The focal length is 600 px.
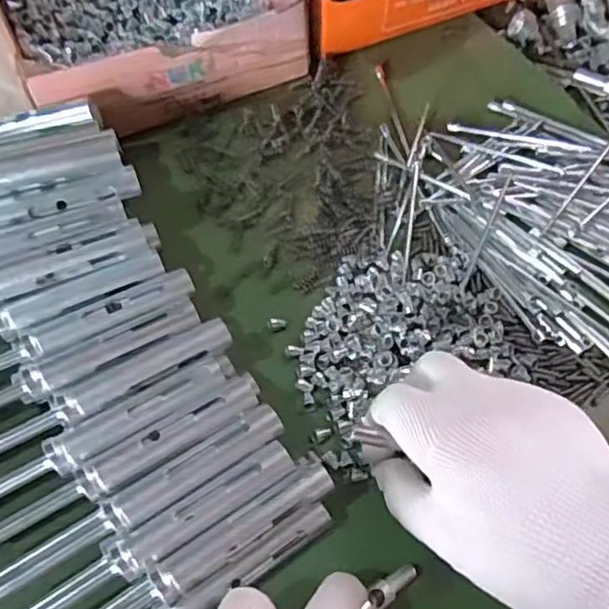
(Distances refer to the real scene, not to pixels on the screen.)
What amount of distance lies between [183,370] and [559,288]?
0.706 ft

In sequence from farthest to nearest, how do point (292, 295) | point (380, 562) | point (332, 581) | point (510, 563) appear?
point (292, 295)
point (380, 562)
point (332, 581)
point (510, 563)

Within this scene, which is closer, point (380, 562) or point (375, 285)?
point (380, 562)

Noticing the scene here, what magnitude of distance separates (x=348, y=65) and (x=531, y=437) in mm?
311

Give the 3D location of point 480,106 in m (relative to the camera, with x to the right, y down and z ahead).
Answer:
(0.119, -0.130, 0.421)

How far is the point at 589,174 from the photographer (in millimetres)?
375

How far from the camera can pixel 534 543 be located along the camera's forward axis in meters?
0.201

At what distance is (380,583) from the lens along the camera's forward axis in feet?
0.846

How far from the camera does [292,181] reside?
0.388 meters

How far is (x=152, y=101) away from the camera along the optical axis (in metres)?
0.398

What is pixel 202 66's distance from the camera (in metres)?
0.394

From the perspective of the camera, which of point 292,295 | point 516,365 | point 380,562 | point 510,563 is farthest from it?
point 292,295

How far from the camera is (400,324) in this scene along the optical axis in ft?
1.088

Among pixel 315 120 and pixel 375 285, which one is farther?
pixel 315 120

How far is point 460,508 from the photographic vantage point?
0.222 m

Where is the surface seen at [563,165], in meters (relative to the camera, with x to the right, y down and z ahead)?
(0.160, -0.083, 0.376)

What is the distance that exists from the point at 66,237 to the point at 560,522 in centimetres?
26.7

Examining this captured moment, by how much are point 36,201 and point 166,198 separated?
0.075 m

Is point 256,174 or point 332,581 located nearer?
point 332,581

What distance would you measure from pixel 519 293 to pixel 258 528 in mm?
196

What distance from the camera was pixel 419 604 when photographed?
0.262 metres

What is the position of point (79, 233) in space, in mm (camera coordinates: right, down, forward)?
(-114, -34, 324)

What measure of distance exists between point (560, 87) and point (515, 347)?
0.212 metres
